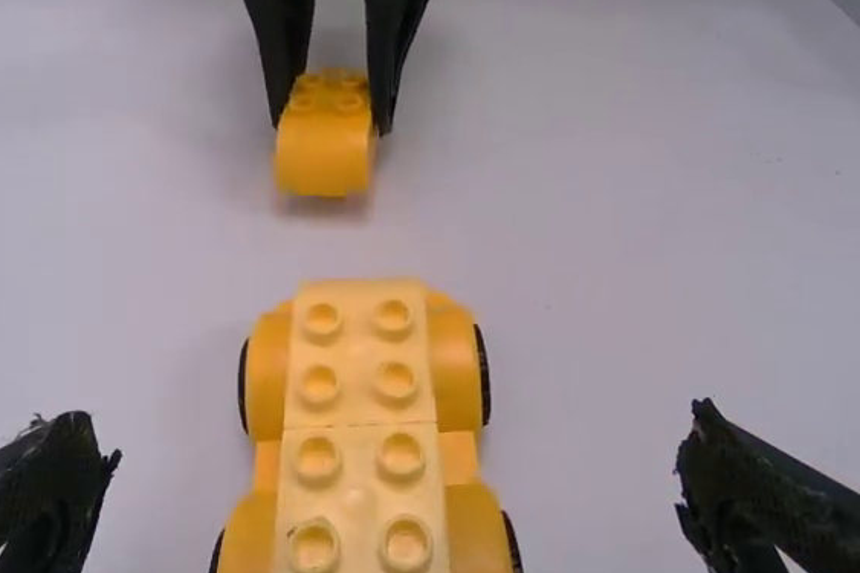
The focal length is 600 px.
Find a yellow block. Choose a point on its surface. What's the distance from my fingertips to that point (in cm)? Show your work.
Where the fingertips would meet: at (387, 448), depth ≈ 9.5 cm
Yellow block: at (326, 133), depth ≈ 20.4 cm
Ahead = object depth - fingertip depth = 20.4 - 9.5 = 10.9 cm
Right of the fingertips ≈ -2.0 cm
Down from the fingertips ≈ -6.8 cm
Straight-line distance = sqrt(ahead^2 + right^2 + down^2) = sqrt(10.9^2 + (-2.0)^2 + (-6.8)^2) = 13.0 cm
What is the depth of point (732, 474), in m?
0.081
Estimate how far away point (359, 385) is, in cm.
12.9
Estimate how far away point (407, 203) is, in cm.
22.3
